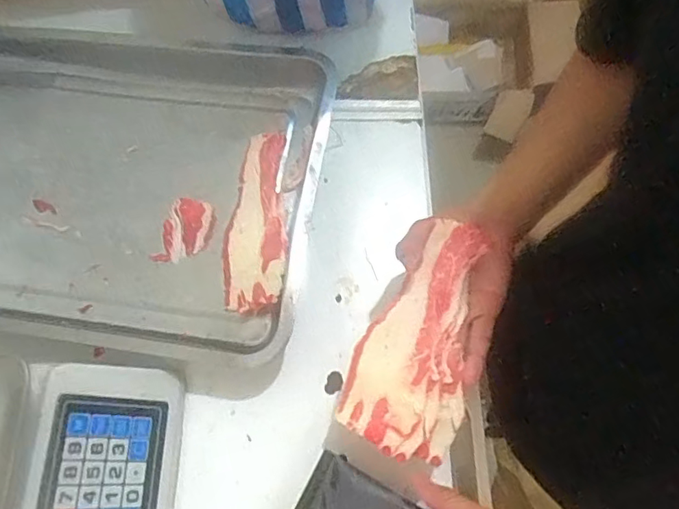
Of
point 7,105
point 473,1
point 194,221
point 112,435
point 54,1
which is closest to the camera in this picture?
point 112,435

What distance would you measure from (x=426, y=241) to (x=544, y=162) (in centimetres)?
13.4

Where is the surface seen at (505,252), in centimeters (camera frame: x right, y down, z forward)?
(14.3, -0.1, 47.8)

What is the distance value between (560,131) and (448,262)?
0.155 meters

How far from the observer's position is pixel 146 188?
1.992 feet

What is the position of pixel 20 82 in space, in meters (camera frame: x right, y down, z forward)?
(-0.371, -0.200, 0.643)

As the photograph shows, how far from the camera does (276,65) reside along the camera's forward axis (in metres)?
0.597

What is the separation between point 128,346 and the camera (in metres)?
0.492

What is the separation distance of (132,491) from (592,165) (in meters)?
0.492

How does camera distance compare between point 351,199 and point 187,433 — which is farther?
point 351,199

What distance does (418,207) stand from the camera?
0.576 metres

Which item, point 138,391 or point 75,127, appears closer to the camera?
point 138,391

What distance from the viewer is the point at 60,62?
0.640m

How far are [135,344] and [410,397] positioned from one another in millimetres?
247

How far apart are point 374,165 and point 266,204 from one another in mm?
125

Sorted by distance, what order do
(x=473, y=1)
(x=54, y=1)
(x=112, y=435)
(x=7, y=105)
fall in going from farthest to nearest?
(x=473, y=1) > (x=54, y=1) > (x=7, y=105) > (x=112, y=435)

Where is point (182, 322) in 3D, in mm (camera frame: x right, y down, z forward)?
(-153, 66, 539)

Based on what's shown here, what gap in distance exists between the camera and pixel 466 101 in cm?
160.3

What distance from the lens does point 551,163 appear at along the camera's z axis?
0.494 m

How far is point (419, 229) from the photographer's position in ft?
1.572

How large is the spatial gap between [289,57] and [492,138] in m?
1.210

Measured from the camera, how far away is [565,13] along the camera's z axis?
5.423 feet

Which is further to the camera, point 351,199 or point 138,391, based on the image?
point 351,199
